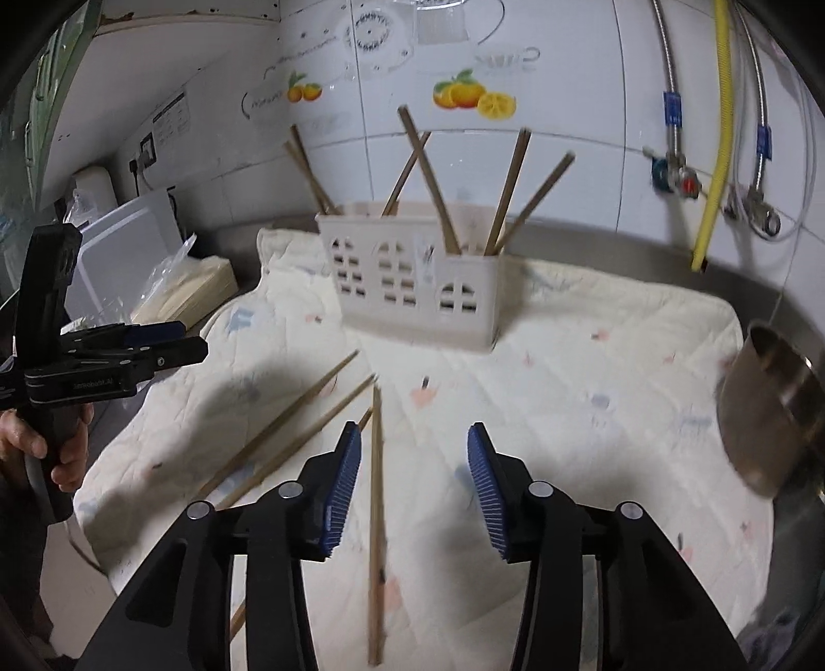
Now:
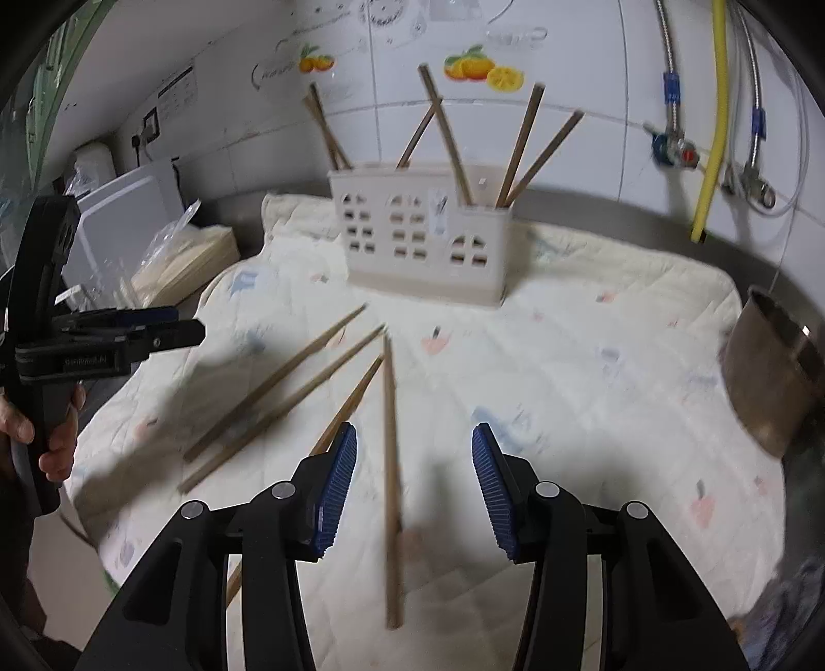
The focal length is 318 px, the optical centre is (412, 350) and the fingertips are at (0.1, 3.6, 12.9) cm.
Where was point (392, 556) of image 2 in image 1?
[375, 604]
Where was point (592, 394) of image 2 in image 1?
[578, 447]
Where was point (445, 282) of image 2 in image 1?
[436, 327]
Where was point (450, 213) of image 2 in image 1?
[438, 262]
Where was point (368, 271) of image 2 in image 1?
[361, 314]
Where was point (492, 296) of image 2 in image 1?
[483, 341]
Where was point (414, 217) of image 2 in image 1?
[402, 265]
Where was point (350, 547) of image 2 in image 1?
[338, 593]
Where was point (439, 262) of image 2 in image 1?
[429, 309]
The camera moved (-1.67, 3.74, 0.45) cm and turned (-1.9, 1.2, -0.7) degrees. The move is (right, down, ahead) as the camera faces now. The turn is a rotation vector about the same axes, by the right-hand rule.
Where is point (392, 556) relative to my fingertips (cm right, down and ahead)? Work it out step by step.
Match in image 1: (375, 604)
Lens distortion: too large to triangulate
Depth ≈ 15.0 cm
Right of the camera ≈ -1.1 cm
Down from the camera ≈ 11.5 cm
From the fingertips = (right, down, depth) − fingertips = (-1.1, 11.5, 15.0) − (0.1, 3.6, 12.9) = (-1.2, 7.9, 2.1) cm
Would the fingertips close on that exact spot? no
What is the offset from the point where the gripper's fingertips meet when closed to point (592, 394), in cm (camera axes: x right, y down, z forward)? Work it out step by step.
Match in image 1: (578, 447)
Lens distortion: too large to triangulate
Depth ≈ 22.9 cm
Right of the camera ≈ 14.8 cm
Down from the camera ≈ 3.6 cm
From the fingertips = (right, down, depth) − fingertips = (14.8, 3.6, 22.9) − (0.1, 3.6, 12.9) = (14.7, 0.0, 10.0) cm
Would the fingertips close on that exact spot? no
